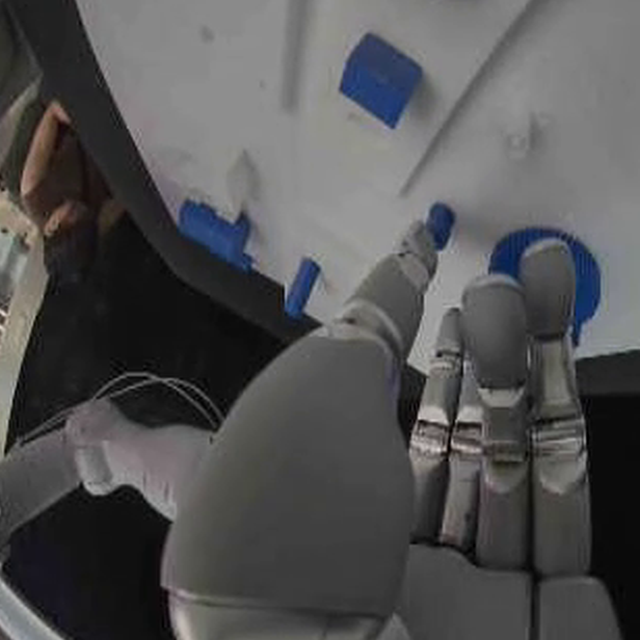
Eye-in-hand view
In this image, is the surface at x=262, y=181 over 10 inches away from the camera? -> No.
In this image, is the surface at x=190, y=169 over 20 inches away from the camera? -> No.
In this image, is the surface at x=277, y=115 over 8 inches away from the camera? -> No.
